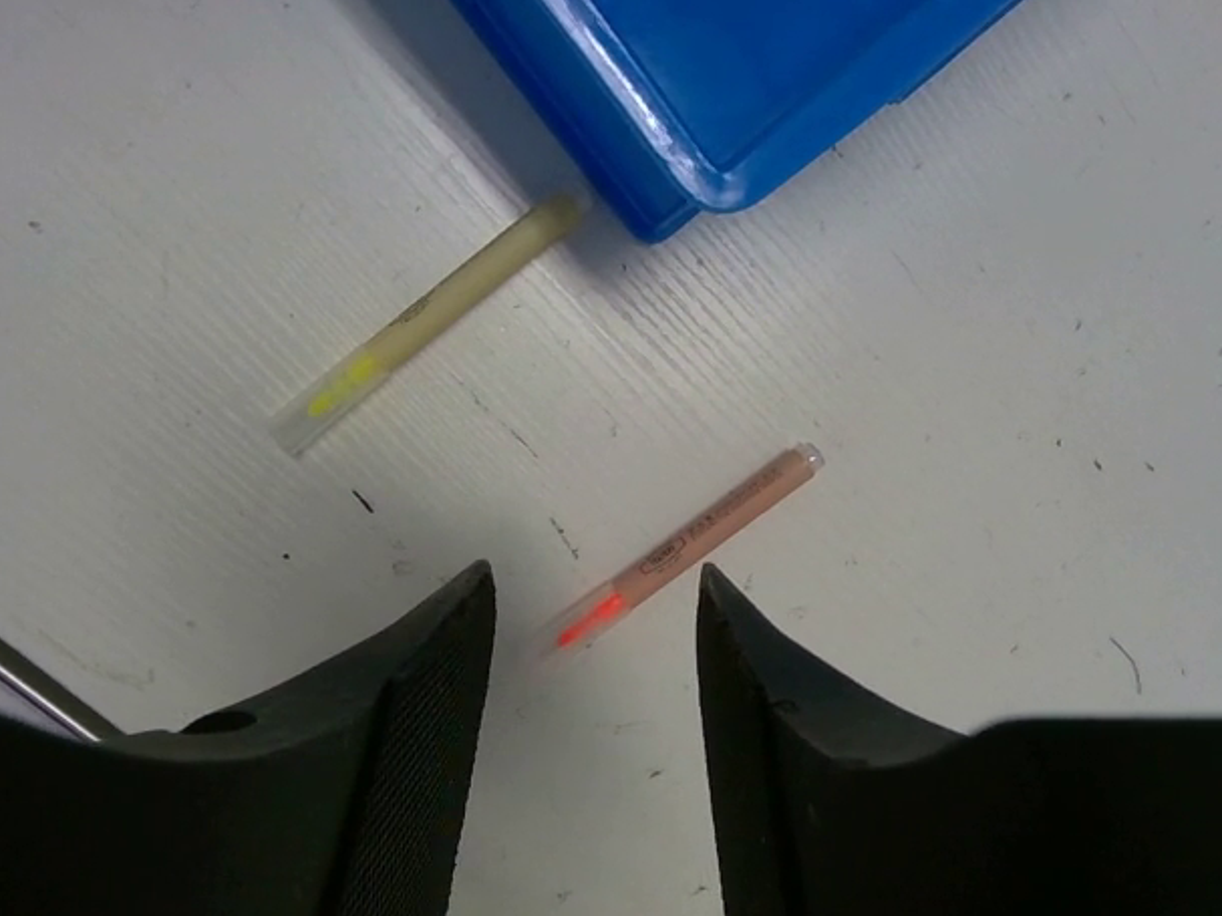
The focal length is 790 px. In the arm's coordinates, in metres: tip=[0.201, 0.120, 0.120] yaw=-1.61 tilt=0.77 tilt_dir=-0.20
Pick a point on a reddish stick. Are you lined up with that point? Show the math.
Reddish stick: pixel (687, 540)
Spot straight below the gripper: (556, 498)
Error right in the picture ≈ 0.044 m
Error up in the picture ≈ -0.014 m
Picture right, in the arm's axes = (cos(yaw), sin(yaw)) = (cos(-1.61), sin(-1.61)) = (-0.039, -0.999)
Picture up, in the arm's axes = (-sin(yaw), cos(yaw)) = (0.999, -0.039)
Move = error right × picture right + error up × picture up = 0.044 × (-0.039, -0.999) + (-0.014) × (0.999, -0.039) = (-0.016, -0.043) m
New position = tip + move = (0.201, 0.120) + (-0.016, -0.043) = (0.185, 0.077) m
Length of the move = √((-0.016)² + (-0.043)²) = 0.046 m
Lined up (within 0.02 m)? 0.046 ≥ 0.02, so no
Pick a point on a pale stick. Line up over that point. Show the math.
Pale stick: pixel (429, 321)
Spot straight below the gripper: (556, 498)
Error right in the picture ≈ -0.038 m
Error up in the picture ≈ 0.056 m
Picture right, in the arm's axes = (cos(yaw), sin(yaw)) = (cos(-1.61), sin(-1.61)) = (-0.039, -0.999)
Picture up, in the arm's axes = (-sin(yaw), cos(yaw)) = (0.999, -0.039)
Move = error right × picture right + error up × picture up = -0.038 × (-0.039, -0.999) + 0.056 × (0.999, -0.039) = (0.057, 0.036) m
New position = tip + move = (0.201, 0.120) + (0.057, 0.036) = (0.258, 0.156) m
Length of the move = √(0.057² + 0.036²) = 0.067 m
Lined up before the move (within 0.02 m)? 0.067 ≥ 0.02, so no
